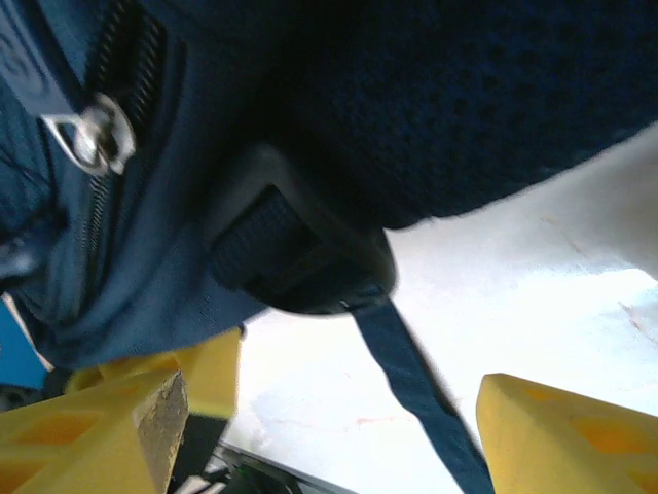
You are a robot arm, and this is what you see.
Operator: Which sits in front relative to the camera, pixel (192, 368) or pixel (152, 323)?
Robot: pixel (152, 323)
Operator: Give me the depth of pixel (110, 309).
Robot: 11.9 cm
Operator: Pixel (311, 467) or pixel (552, 402): which one is nearer the camera?
Robot: pixel (552, 402)
Operator: Can you tell how far pixel (590, 276) is from the camera?
Robot: 10.8 cm
